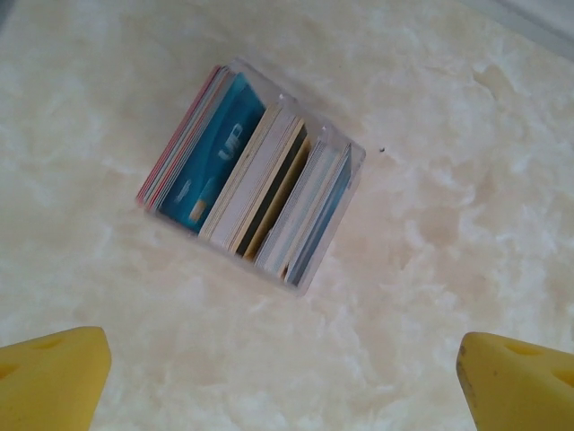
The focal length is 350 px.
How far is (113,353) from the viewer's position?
23.4 centimetres

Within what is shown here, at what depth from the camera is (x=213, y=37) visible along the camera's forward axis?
0.869 feet

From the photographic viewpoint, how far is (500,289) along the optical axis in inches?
11.73

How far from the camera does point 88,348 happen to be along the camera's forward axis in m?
0.085

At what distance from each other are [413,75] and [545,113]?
0.137 metres

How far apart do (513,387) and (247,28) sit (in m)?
0.279

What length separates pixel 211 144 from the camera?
18.9cm

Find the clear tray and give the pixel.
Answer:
(356, 160)

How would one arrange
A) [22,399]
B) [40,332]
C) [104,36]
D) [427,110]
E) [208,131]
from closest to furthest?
[22,399] → [208,131] → [40,332] → [104,36] → [427,110]

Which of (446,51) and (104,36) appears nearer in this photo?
(104,36)

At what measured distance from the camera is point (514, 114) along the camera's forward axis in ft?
1.034

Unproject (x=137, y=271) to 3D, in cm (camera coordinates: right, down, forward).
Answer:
(-9.8, 3.6, 24.1)

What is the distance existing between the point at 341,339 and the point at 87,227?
198 millimetres

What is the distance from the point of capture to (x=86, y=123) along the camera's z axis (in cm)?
24.2

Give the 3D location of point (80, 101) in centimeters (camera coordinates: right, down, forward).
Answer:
(-13.9, -8.1, 24.2)

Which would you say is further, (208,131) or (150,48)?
(150,48)

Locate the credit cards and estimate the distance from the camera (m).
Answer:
(211, 171), 0.196 m

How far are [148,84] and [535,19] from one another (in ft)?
1.159

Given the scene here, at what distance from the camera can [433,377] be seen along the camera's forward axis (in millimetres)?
279
